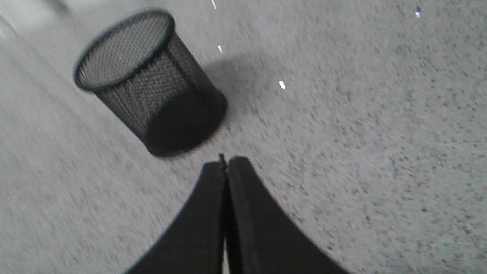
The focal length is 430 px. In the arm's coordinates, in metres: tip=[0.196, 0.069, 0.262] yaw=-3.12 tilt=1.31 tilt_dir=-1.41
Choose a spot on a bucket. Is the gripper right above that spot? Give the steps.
Bucket: at (150, 85)
Going straight down, the gripper lands: below the image
Offset right in the image ~ -0.093 m
Offset up in the image ~ 0.168 m
Image right, in the arm's axes = (cos(yaw), sin(yaw)) = (cos(-3.12), sin(-3.12)) = (-1.000, -0.022)
Image up, in the arm's axes = (-sin(yaw), cos(yaw)) = (0.022, -1.000)
Move = offset right * image right + offset up * image up = -0.093 * (-1.000, -0.022) + 0.168 * (0.022, -1.000) = (0.097, -0.166) m
Target = tip + move = (0.196, 0.069) + (0.097, -0.166) = (0.293, -0.097) m
Distance to move = sqrt(0.097**2 + (-0.166)**2) = 0.192 m
Lined up (within 0.02 m)? 0.192 >= 0.02, so no
